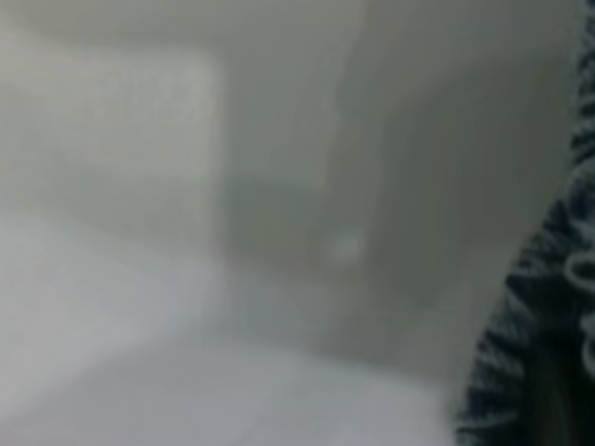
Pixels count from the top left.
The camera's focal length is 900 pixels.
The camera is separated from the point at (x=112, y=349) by 13 centimeters.
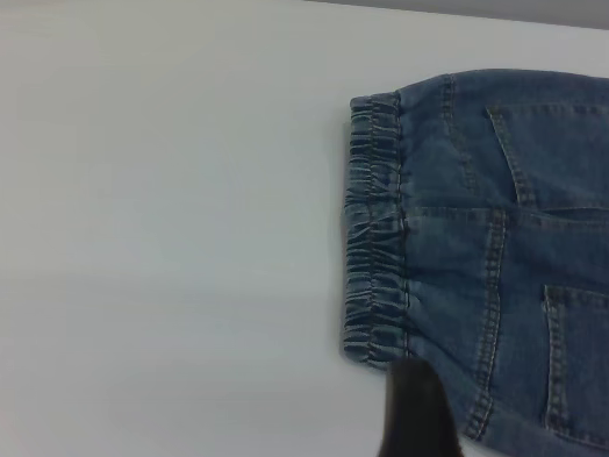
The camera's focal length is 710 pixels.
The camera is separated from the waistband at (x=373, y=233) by 52 centimeters.
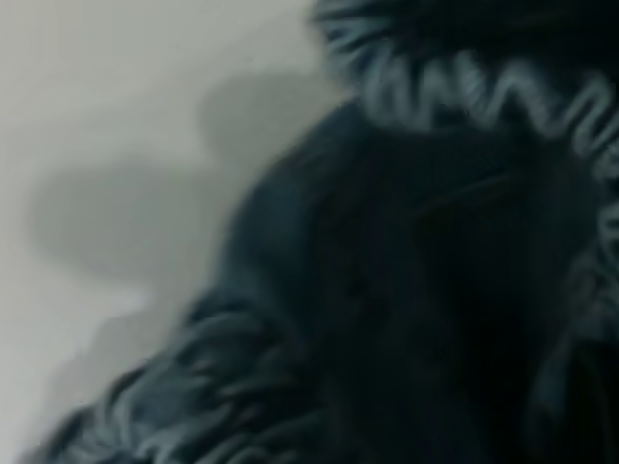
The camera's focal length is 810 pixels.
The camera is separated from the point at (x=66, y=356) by 22 centimeters.
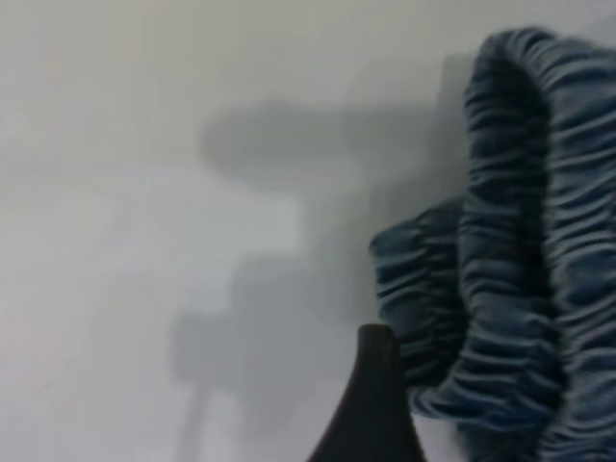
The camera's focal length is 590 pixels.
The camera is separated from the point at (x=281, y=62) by 22 centimeters.
